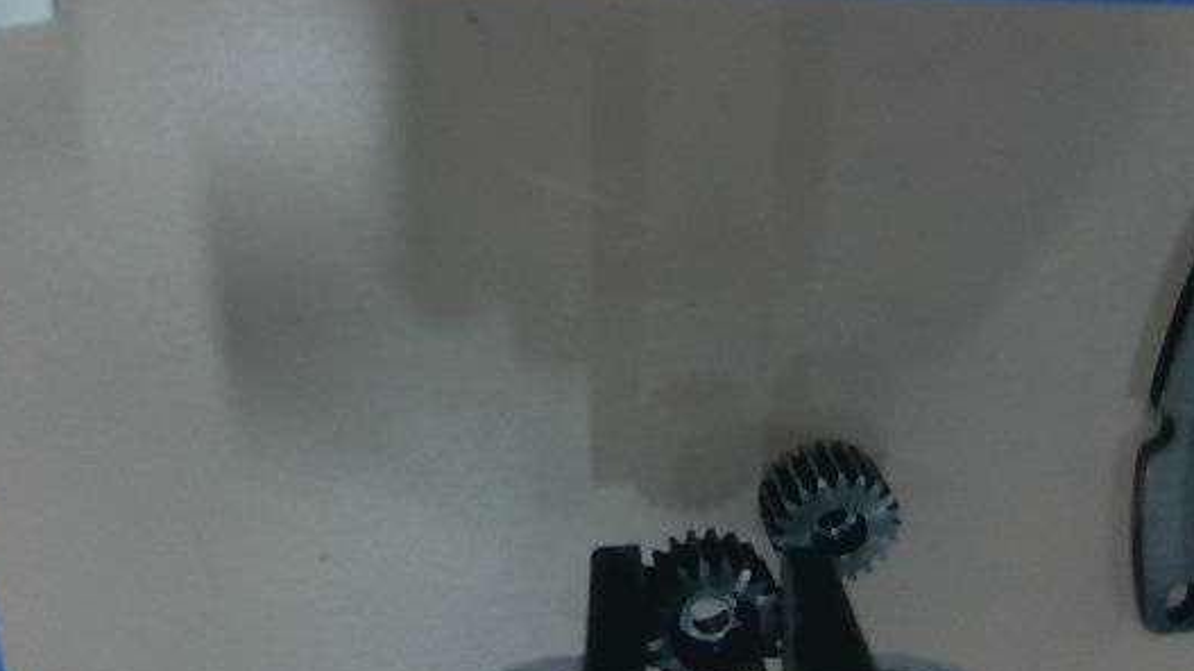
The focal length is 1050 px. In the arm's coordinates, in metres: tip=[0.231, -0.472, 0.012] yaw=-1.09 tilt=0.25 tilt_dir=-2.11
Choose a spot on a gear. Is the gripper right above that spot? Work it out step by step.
Gear: at (828, 497)
Spot straight below the gripper: (710, 612)
Gap right in the image ≈ 0.021 m
Gap up in the image ≈ 0.012 m
Image right, in the arm's axes = (cos(yaw), sin(yaw)) = (cos(-1.09), sin(-1.09)) = (0.462, -0.887)
Image up, in the arm's axes = (-sin(yaw), cos(yaw)) = (0.887, 0.462)
Move = gap right × image right + gap up × image up = 0.021 × (0.462, -0.887) + 0.012 × (0.887, 0.462) = (0.020, -0.013) m
New position = tip + move = (0.231, -0.472) + (0.020, -0.013) = (0.251, -0.485) m
Distance to move = √(0.020² + (-0.013)²) = 0.024 m
Lined up (within 0.02 m)? 0.024 ≥ 0.02, so no
